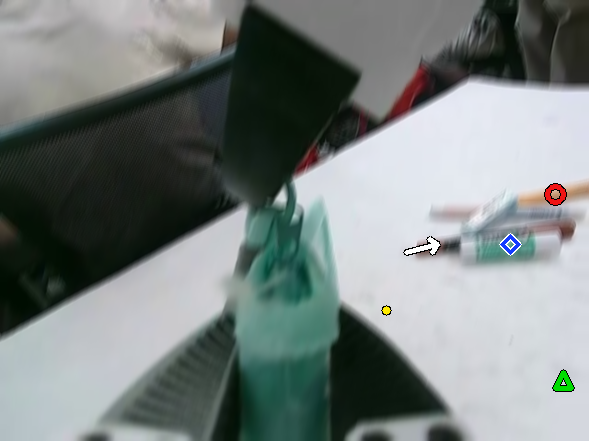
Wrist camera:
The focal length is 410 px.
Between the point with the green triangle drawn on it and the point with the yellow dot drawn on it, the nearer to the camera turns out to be the point with the green triangle drawn on it.
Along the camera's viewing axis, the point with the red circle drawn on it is 41.0 cm out.
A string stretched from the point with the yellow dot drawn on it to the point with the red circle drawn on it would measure 21.0 cm.
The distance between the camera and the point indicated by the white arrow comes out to 40.8 cm.
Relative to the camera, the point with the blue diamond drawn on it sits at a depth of 37.0 cm.
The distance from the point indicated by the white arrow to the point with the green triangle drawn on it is 16.1 cm.
